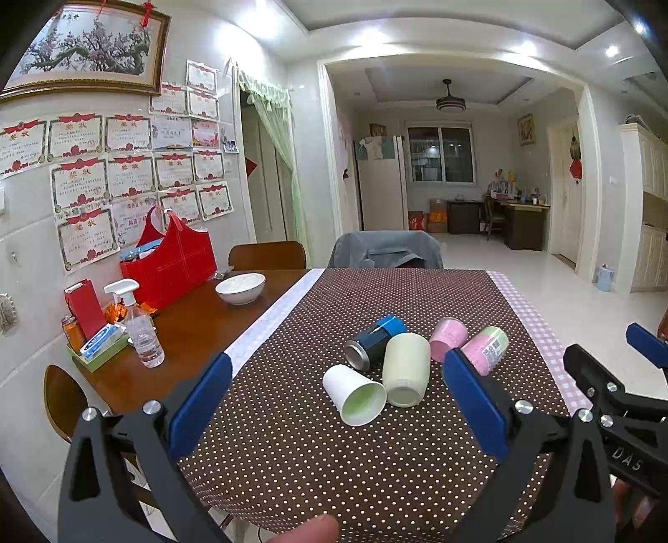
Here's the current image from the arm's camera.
Question: How far is the dark blue cup at 374,341 beyond the brown dotted tablecloth at 376,460 as seen from the camera in mm? Roughly is fine.
Answer: 163 mm

Question: Determine whether the cream cup at 407,370 or the spray bottle at 140,330 is closer to the camera.
Answer: The cream cup

Question: Of the two, the red bag at 169,259 and the pink-and-green cup at 487,349, which is closest to the camera?
Answer: The pink-and-green cup

Question: what depth is point 307,70 at
[mm] Roughly is fine.
Answer: 2032 mm

Question: Give the depth of point 461,467 relative to the camera. [mm] Roughly is fine.
Answer: 229 mm

